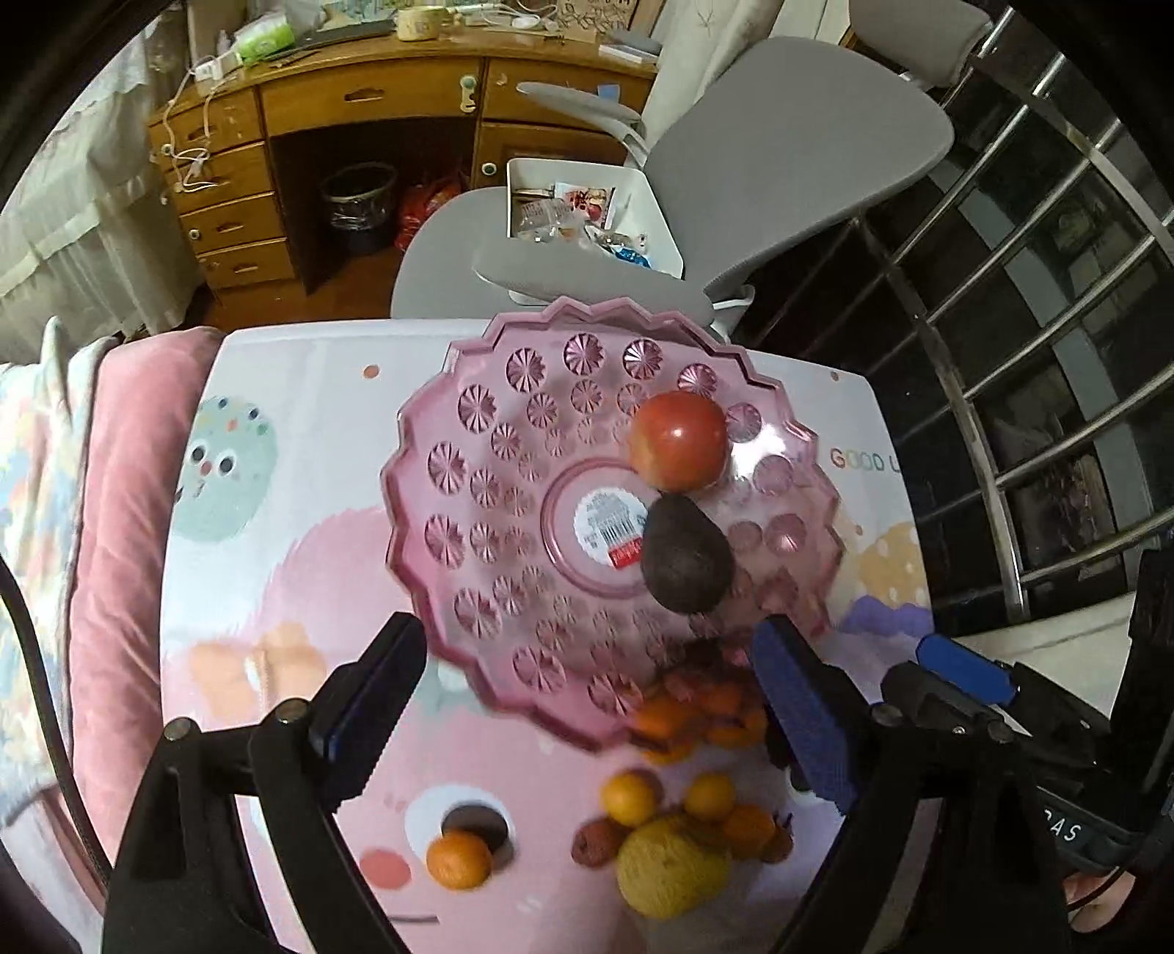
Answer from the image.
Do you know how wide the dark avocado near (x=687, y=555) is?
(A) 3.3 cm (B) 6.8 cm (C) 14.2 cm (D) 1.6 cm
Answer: (B) 6.8 cm
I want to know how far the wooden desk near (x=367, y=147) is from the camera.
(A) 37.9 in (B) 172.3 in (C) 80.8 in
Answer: (A) 37.9 in
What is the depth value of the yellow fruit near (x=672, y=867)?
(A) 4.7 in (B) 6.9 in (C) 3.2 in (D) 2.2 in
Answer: (B) 6.9 in
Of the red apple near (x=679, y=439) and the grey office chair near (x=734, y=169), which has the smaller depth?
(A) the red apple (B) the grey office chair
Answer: (A) the red apple
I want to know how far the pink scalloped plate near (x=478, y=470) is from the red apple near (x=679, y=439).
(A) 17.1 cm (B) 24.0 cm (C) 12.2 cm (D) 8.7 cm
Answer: (C) 12.2 cm
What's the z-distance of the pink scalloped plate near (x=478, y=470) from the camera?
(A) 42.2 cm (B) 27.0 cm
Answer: (B) 27.0 cm
